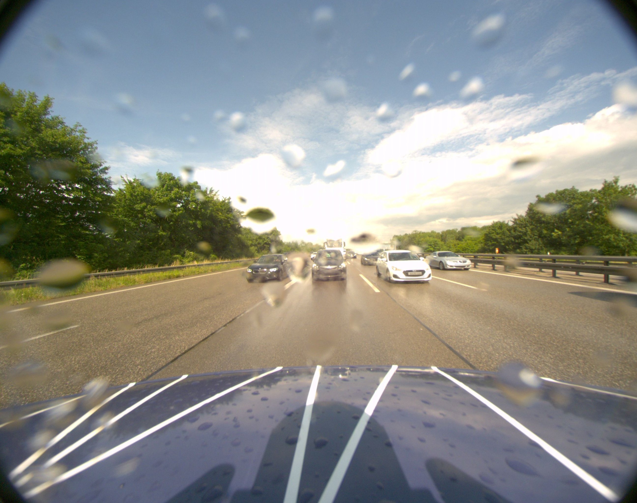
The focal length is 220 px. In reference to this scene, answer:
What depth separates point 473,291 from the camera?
8105 mm

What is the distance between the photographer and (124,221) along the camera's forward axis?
54.3 feet

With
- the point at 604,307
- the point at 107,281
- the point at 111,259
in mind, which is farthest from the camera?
the point at 111,259

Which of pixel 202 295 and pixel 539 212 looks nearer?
pixel 202 295

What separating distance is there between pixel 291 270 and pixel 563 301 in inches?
461

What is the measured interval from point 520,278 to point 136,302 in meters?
16.5

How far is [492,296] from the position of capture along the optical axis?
7286 millimetres

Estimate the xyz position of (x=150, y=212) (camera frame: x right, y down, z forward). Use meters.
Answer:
(-13.89, -3.40, 18.29)

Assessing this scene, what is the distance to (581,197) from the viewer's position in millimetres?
33529

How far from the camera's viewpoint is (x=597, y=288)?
8.05 m

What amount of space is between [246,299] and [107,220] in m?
13.7

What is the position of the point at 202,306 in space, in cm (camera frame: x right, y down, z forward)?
(-368, 165, 704)

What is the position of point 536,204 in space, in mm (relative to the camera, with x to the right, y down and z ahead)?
(39340, -9001, 40532)

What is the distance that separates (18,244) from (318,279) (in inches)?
615

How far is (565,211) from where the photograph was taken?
37168 millimetres

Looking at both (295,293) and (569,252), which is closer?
(295,293)

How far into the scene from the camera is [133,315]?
6.19m

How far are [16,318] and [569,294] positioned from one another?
54.3 ft

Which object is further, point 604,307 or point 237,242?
point 237,242

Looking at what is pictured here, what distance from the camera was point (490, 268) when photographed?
678 inches

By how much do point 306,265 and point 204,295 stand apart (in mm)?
16853

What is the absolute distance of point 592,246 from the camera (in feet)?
105

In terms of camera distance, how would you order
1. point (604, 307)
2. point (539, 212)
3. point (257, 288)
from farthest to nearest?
point (539, 212), point (257, 288), point (604, 307)
